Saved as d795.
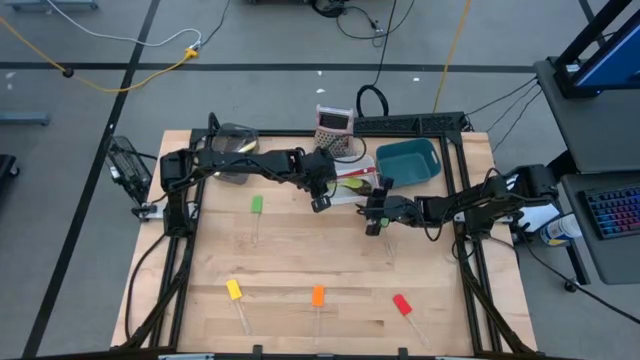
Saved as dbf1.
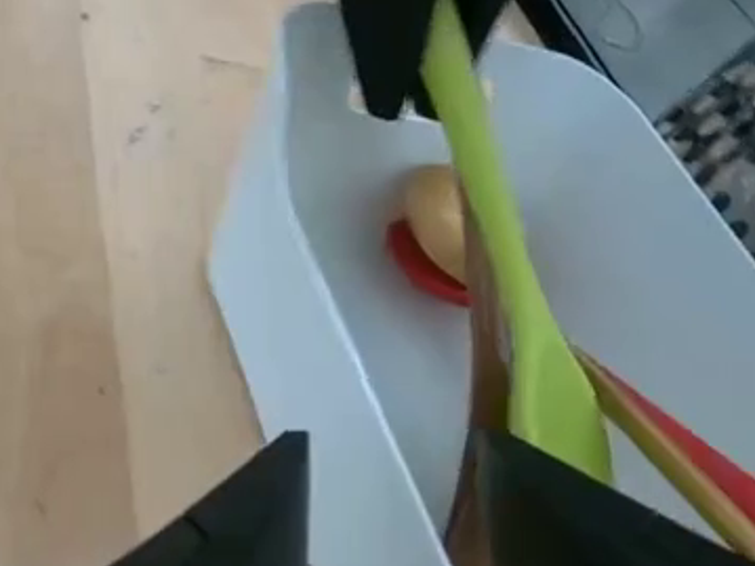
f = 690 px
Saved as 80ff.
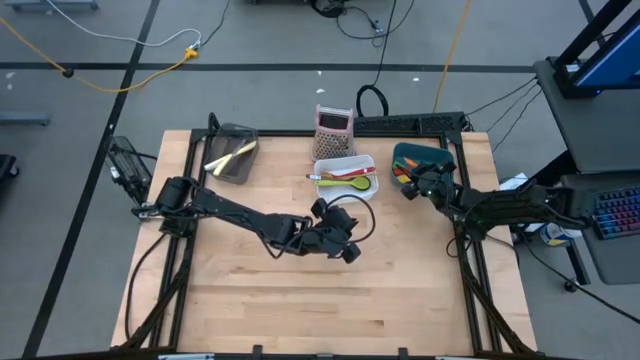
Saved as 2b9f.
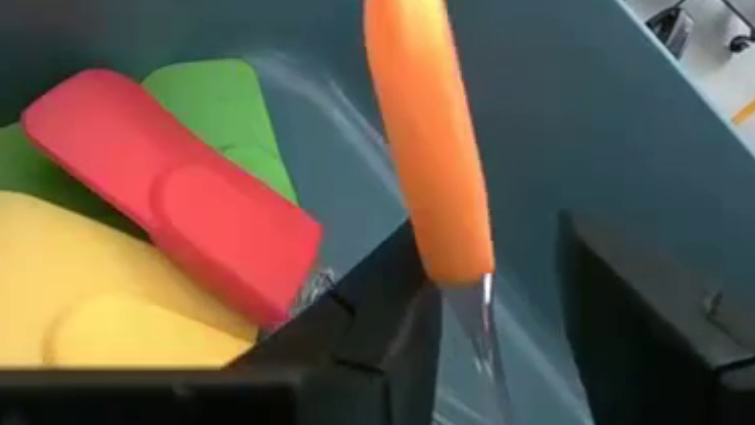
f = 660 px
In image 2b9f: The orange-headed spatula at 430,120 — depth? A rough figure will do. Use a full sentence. Looking through the camera, the orange-headed spatula at 430,120 is about 7cm away.
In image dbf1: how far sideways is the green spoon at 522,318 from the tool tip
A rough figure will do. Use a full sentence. With respect to the gripper tips, the lateral displacement of the green spoon at 522,318 is 4cm right.
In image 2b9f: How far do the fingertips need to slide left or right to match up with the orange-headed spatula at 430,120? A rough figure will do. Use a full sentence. With respect to the gripper tips, the lateral displacement of the orange-headed spatula at 430,120 is 1cm left.
